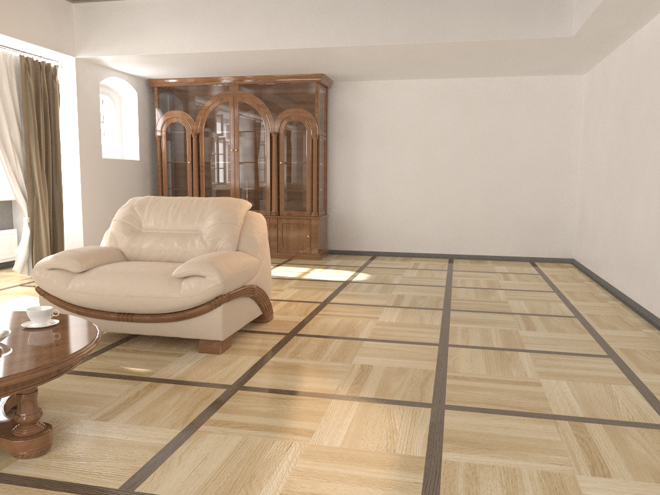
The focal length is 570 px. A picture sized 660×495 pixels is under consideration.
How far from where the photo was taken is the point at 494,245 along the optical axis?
7.35 meters

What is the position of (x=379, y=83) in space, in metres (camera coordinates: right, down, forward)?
(0.64, -2.13, 7.43)

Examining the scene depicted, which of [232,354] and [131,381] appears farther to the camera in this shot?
[232,354]

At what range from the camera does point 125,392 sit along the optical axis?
2787 millimetres

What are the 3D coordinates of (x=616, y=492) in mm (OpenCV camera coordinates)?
(967, 828, 1929)

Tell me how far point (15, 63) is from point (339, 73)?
3.49 meters

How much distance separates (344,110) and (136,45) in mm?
2743

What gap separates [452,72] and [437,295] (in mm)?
3073

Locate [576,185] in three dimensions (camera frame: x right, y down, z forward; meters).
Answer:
(3.04, -0.76, 7.05)

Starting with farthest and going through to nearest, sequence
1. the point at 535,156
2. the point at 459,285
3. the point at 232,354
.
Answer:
the point at 535,156 → the point at 459,285 → the point at 232,354

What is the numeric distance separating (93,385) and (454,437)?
178 cm

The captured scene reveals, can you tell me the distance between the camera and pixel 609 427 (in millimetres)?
2440

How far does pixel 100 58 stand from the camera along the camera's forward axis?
617 cm

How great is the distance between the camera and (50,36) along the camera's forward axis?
5.75 meters

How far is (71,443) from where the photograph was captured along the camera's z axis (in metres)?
2.25

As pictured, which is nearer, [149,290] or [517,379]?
[517,379]

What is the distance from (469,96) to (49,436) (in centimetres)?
634

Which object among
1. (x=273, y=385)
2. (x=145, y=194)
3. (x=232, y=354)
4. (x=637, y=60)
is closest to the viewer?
(x=273, y=385)

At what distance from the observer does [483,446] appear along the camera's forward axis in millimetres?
2249

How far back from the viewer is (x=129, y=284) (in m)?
3.44

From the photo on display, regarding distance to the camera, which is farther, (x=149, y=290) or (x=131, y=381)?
(x=149, y=290)

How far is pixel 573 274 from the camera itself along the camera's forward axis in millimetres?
6306

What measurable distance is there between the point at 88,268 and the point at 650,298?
4014 mm
